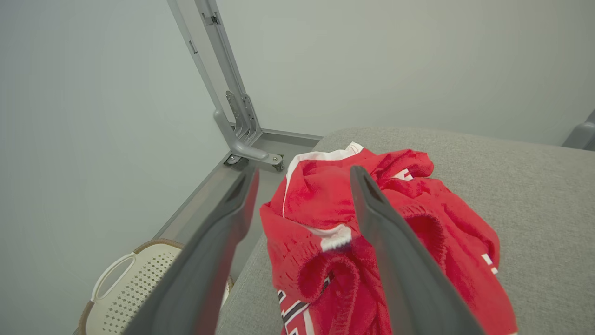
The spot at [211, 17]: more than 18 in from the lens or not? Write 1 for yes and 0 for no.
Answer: 1
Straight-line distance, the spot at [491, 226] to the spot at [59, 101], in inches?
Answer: Around 27.4 in.
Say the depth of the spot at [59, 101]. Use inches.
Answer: Around 15.8 in.
